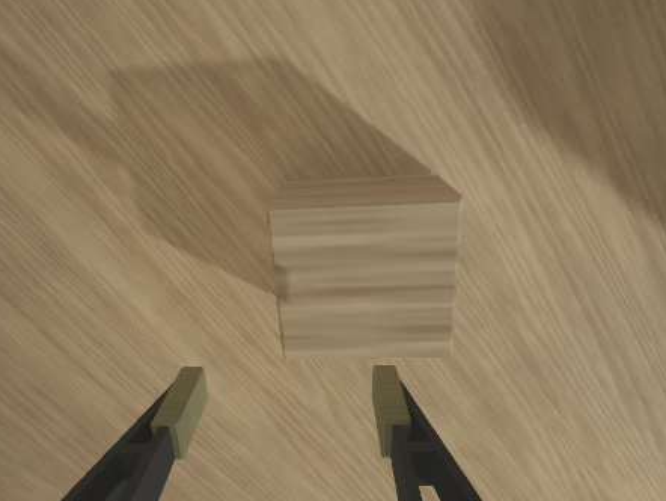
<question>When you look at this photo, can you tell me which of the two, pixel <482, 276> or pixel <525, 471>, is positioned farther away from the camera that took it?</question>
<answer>pixel <525, 471></answer>
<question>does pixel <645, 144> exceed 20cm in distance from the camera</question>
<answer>No</answer>
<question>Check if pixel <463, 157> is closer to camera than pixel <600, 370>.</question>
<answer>Yes</answer>
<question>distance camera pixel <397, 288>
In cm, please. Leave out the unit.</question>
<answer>10.5</answer>
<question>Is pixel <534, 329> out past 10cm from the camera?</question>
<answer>Yes</answer>
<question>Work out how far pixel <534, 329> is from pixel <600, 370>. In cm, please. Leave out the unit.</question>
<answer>3.4</answer>
